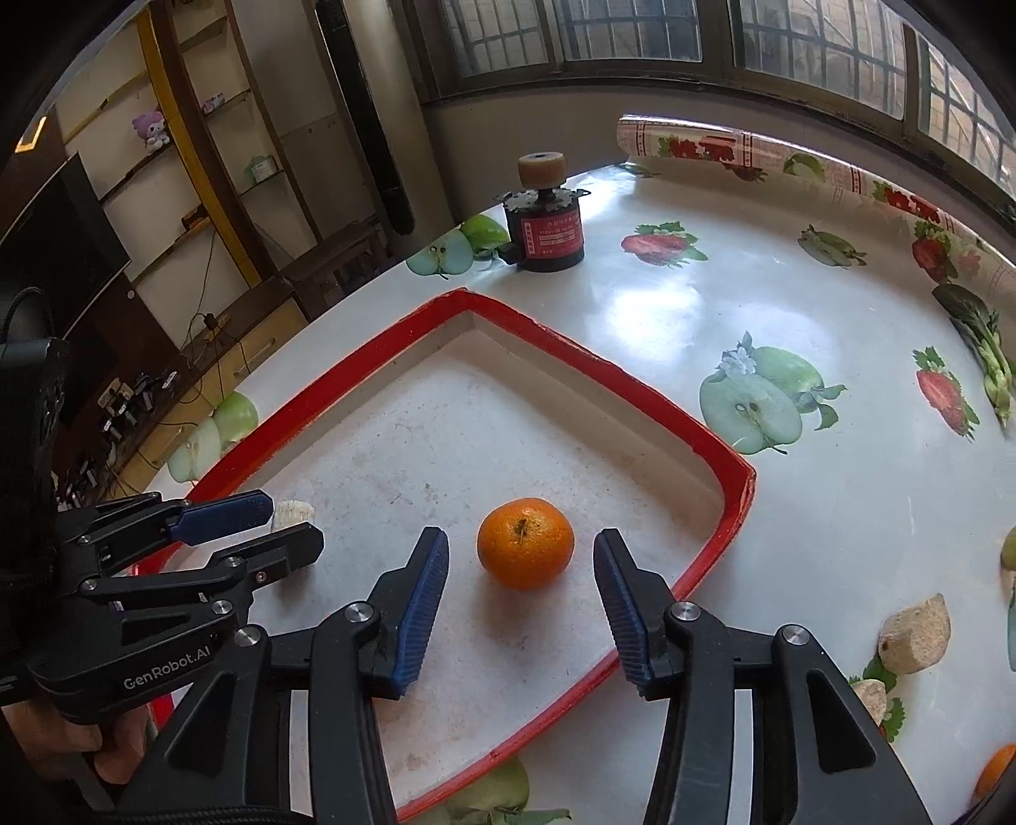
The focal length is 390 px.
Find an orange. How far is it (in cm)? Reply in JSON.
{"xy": [527, 539], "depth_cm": 13.0}
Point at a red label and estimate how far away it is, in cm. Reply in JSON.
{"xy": [555, 236], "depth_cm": 26.2}
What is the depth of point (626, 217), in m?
0.33
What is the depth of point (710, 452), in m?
0.14
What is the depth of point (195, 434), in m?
0.22
